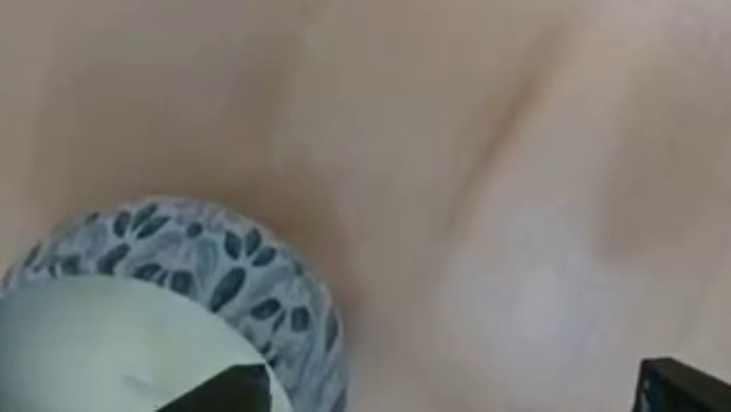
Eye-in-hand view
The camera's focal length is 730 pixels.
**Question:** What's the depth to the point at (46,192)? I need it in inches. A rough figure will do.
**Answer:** 5

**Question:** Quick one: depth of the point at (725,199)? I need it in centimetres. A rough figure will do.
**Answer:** 12

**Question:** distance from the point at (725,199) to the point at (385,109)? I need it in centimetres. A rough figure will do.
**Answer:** 6

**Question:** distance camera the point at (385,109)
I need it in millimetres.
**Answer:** 120

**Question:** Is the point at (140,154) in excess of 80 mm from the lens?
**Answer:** Yes

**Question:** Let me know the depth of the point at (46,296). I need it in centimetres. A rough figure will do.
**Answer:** 11

